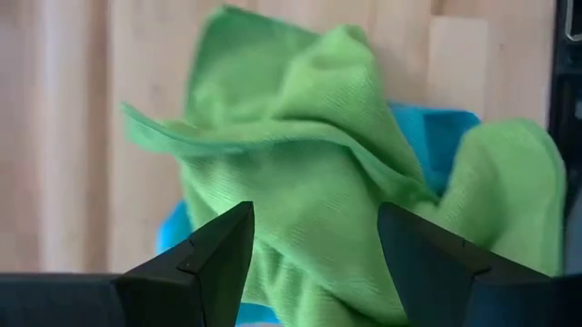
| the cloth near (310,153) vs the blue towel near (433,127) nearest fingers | The cloth |
